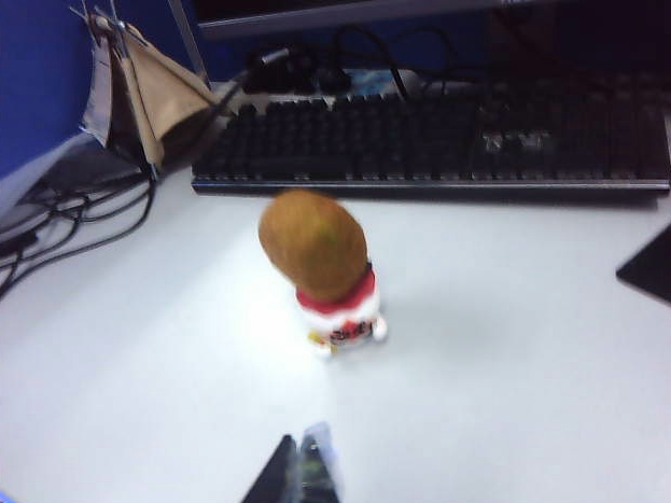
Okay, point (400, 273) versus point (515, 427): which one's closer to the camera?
Point (515, 427)
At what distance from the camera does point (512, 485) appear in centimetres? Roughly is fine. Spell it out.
Twenty-four centimetres
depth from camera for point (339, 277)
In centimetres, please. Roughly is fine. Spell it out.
Twenty-seven centimetres
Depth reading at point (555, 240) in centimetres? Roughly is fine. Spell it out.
Thirty-six centimetres
